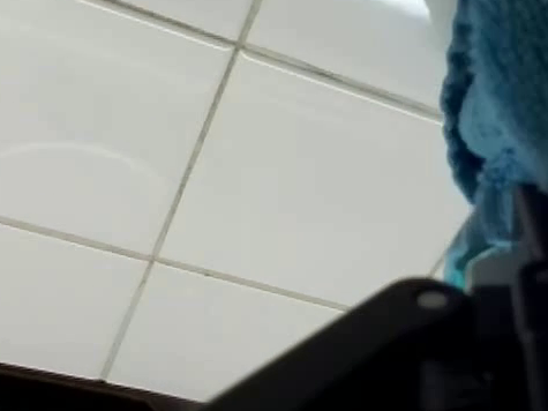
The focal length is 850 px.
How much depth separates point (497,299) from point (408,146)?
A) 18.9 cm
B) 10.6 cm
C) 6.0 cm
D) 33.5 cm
A)
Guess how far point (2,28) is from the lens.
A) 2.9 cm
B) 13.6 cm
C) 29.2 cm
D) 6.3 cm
C)
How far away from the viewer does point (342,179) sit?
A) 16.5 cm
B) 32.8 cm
B)
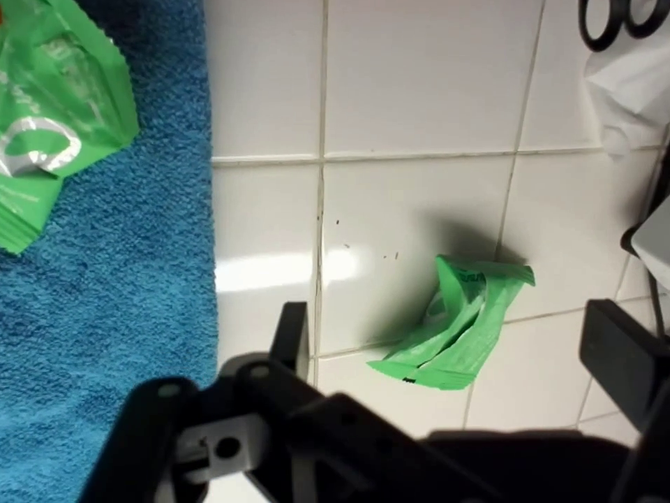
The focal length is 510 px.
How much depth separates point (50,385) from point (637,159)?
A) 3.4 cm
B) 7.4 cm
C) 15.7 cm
B)
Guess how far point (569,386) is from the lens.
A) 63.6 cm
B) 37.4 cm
B)
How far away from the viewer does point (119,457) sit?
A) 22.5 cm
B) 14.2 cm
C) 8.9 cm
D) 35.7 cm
C)
